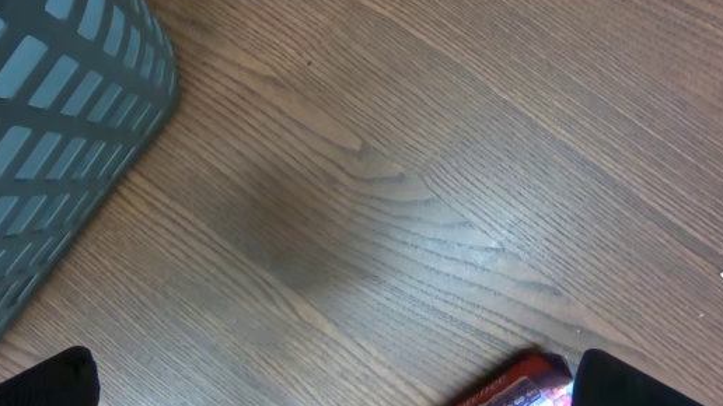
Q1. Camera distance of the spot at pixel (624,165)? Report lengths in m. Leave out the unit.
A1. 0.357

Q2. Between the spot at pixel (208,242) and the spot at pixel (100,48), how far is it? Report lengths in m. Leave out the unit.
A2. 0.180

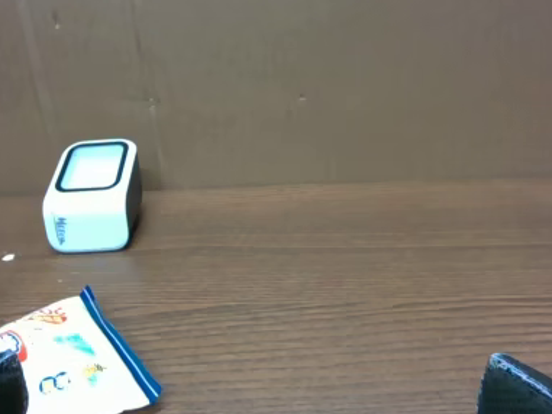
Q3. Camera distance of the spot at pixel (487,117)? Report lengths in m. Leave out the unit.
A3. 0.607

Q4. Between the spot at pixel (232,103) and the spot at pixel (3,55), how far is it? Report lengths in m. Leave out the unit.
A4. 0.297

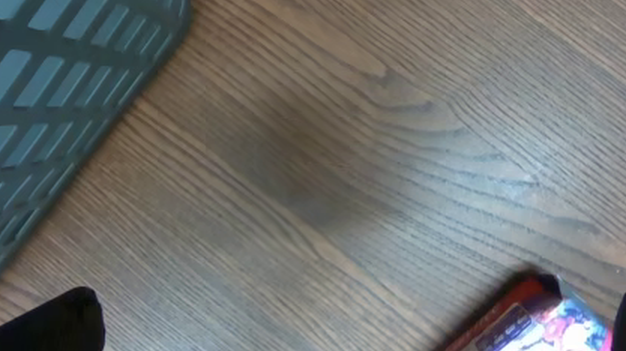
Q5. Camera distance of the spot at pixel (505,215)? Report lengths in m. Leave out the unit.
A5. 0.338

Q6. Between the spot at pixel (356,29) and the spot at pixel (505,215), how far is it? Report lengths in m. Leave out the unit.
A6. 0.169

